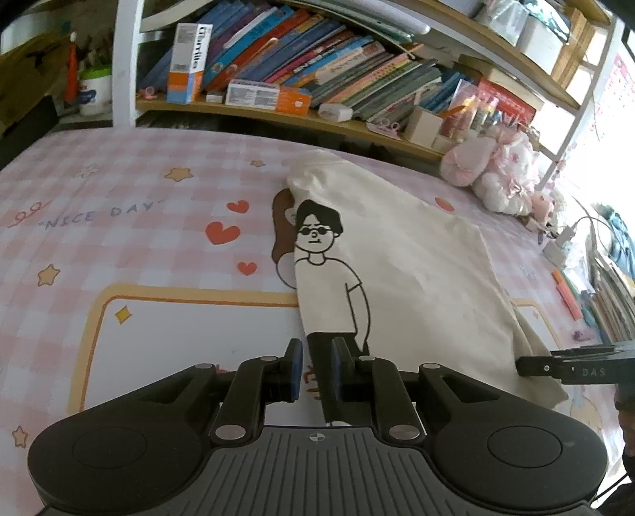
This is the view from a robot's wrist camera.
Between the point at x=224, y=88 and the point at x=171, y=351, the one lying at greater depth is the point at x=224, y=88.
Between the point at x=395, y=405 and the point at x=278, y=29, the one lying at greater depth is the point at x=278, y=29.
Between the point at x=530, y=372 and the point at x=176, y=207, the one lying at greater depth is the point at x=176, y=207.
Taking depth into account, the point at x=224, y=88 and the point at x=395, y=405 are 56.1 centimetres apart.
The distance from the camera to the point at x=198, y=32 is 31.8 centimetres.
